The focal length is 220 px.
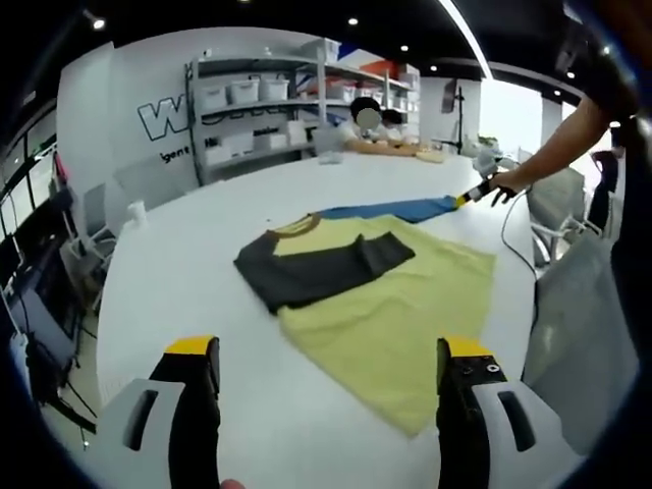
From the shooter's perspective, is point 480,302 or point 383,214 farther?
point 383,214

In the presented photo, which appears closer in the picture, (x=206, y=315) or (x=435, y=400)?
(x=435, y=400)

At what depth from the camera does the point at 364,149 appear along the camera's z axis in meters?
1.357

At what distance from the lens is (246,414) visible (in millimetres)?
158

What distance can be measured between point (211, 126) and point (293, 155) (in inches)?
50.19

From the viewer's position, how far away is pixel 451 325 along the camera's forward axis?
24.3 cm

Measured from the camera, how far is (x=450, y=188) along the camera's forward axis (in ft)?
2.395

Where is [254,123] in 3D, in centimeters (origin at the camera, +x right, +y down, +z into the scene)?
(-98.6, -156.6, 238.2)

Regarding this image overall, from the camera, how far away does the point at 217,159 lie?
1767mm

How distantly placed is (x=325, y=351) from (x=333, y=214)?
14.07 inches

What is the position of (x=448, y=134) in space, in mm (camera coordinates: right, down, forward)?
(2939, -2697, 4267)

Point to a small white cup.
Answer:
(136,212)

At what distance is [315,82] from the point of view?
257.9 centimetres

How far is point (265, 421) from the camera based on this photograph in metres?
0.154

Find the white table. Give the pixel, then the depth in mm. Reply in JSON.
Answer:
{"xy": [173, 306], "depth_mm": 280}

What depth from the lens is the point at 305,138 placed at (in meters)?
2.424

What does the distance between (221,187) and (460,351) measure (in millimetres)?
968

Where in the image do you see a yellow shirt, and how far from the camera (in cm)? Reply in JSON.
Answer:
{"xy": [408, 316], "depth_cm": 26.5}

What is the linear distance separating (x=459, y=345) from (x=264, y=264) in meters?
0.329

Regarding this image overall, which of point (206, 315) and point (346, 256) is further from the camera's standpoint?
point (346, 256)
